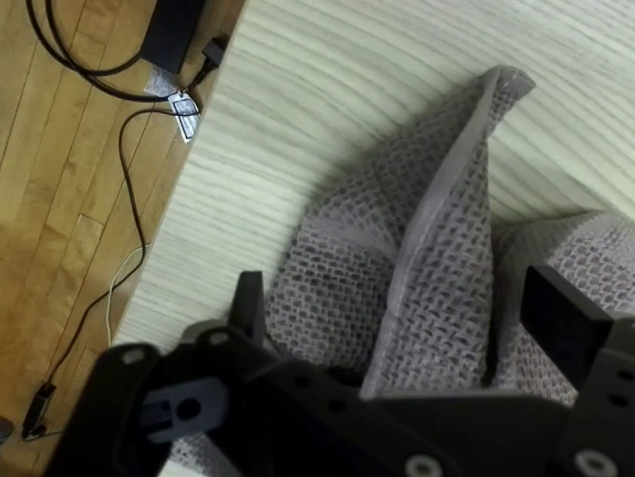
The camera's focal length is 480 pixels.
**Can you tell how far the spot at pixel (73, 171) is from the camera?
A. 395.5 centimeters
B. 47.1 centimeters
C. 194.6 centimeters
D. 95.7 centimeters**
D. 95.7 centimeters

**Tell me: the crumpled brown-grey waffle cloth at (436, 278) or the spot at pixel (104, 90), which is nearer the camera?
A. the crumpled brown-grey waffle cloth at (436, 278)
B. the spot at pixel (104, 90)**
A. the crumpled brown-grey waffle cloth at (436, 278)

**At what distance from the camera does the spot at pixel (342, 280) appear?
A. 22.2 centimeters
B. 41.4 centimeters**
A. 22.2 centimeters

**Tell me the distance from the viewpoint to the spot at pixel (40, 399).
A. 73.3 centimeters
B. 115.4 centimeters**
B. 115.4 centimeters

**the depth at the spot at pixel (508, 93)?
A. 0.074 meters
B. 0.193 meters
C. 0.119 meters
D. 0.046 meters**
B. 0.193 meters

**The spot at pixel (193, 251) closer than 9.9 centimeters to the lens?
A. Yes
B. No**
B. No

